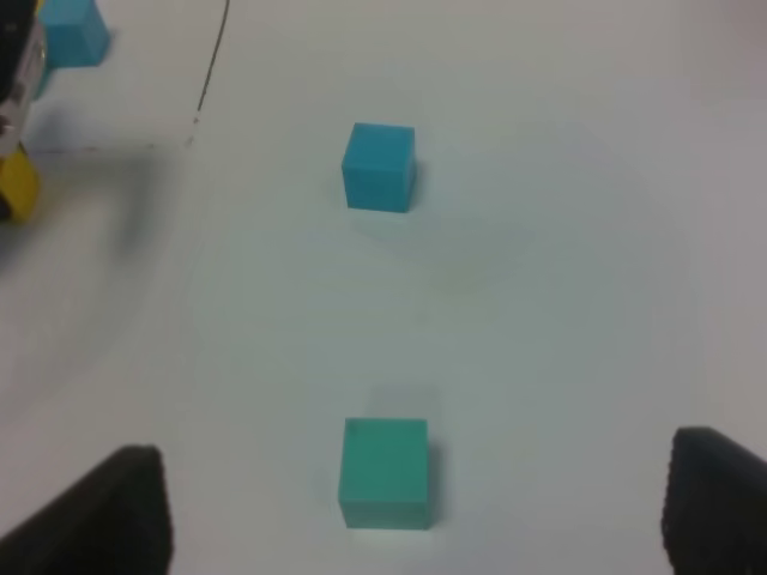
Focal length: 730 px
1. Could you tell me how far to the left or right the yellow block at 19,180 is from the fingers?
About 213mm to the left, I think.
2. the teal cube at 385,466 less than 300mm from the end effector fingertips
Yes.
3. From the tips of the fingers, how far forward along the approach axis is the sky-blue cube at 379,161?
325mm forward.
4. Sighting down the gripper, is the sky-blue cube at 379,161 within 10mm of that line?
No.
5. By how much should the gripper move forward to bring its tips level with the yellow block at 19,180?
344mm in the pointing direction.
